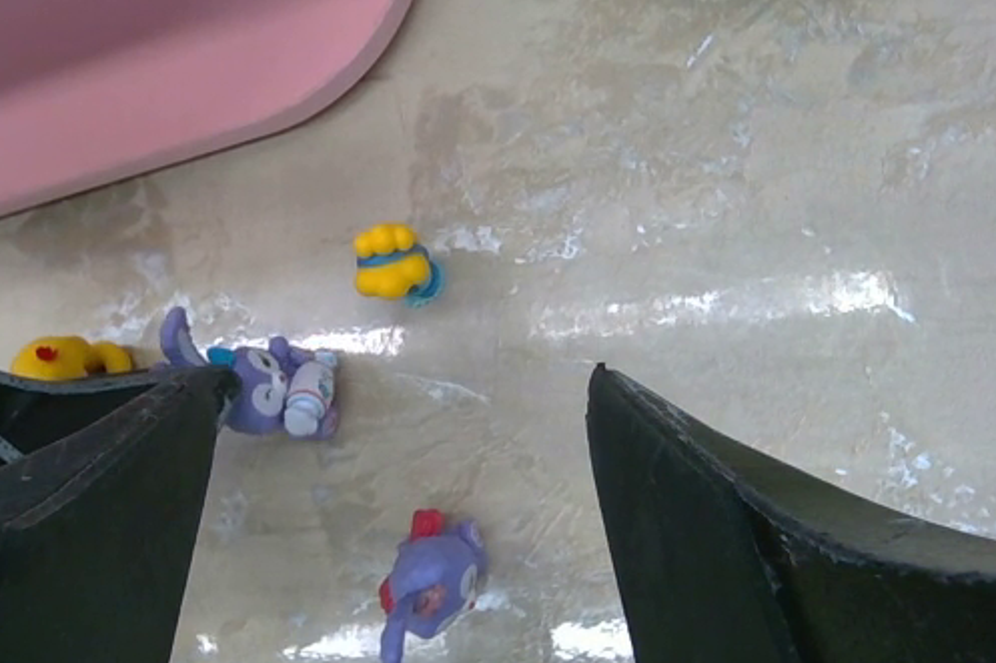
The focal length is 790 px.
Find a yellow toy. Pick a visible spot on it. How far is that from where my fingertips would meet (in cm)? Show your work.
Where the fingertips would meet: pixel (397, 387), depth ≈ 14.9 cm
Yellow toy: pixel (53, 359), depth ≈ 33.8 cm
Ahead = object depth - fingertip depth = 33.8 - 14.9 = 18.9 cm
Right of the fingertips ≈ -15.0 cm
Down from the fingertips ≈ 1.1 cm
Total distance = √(ahead² + right² + down²) = √(18.9² + (-15.0)² + 1.1²) = 24.2 cm
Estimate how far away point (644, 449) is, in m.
0.12
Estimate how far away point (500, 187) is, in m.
0.34
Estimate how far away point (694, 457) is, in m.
0.10
